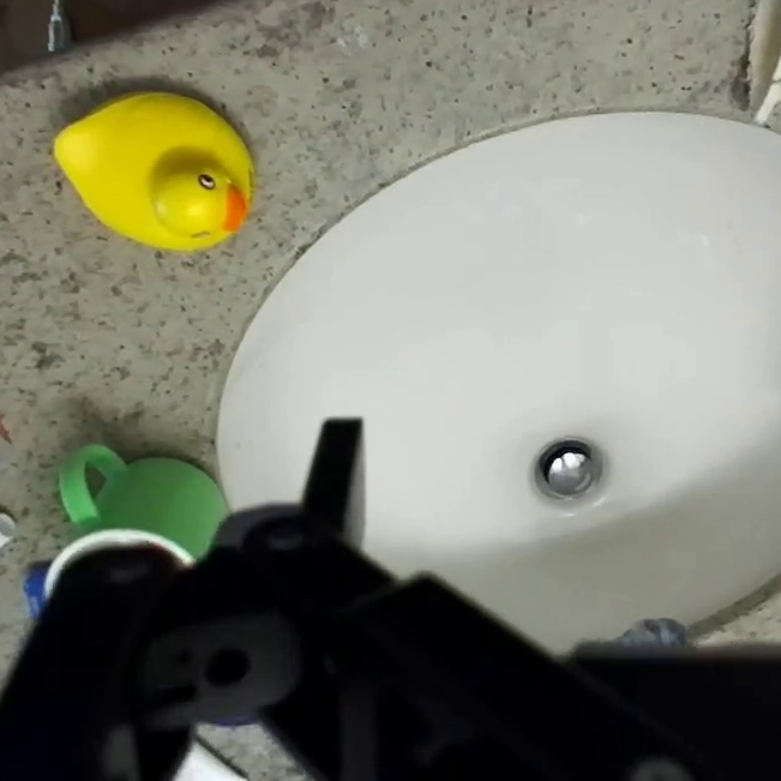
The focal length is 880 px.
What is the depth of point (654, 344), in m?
0.534
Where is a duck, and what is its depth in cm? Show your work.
Pixel: (157, 172)
Endpoints: (95, 216), (231, 126)
Apparent size = √((231 − 95)² + (216 − 126)²) = 163 px
Physical size ≈ 7.8 cm
Distance = focal length × physical size / apparent size = 880 × 7.8 / 163 = 42.1 cm
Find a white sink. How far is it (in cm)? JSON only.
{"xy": [583, 266], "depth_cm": 50.3}
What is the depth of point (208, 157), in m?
0.408
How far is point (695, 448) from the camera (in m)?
0.576
